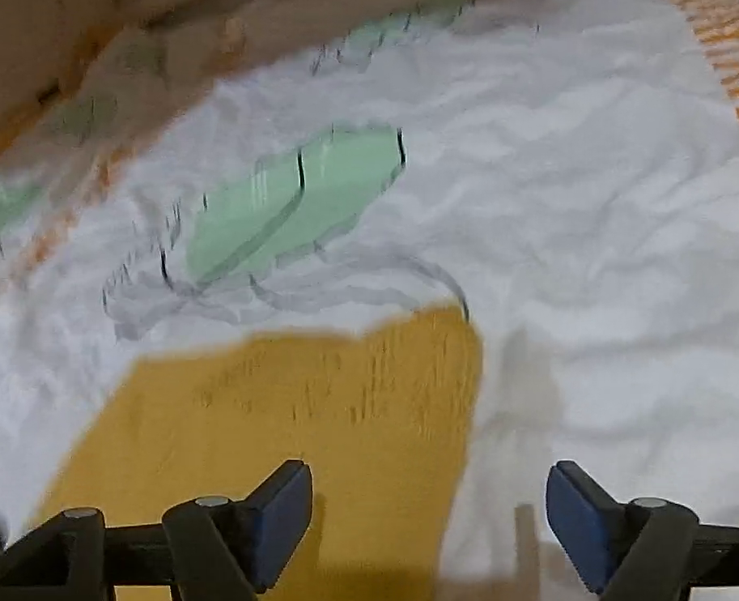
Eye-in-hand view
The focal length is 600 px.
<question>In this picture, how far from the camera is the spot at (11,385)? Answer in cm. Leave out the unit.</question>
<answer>45.0</answer>
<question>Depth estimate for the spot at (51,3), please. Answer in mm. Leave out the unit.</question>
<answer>1239</answer>
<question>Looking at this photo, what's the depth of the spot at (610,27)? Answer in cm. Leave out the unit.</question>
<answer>55.2</answer>
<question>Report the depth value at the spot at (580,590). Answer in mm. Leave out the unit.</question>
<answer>166</answer>
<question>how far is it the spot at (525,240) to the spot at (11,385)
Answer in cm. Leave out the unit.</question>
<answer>42.6</answer>
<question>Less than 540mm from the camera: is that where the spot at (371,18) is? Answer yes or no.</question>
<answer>No.</answer>
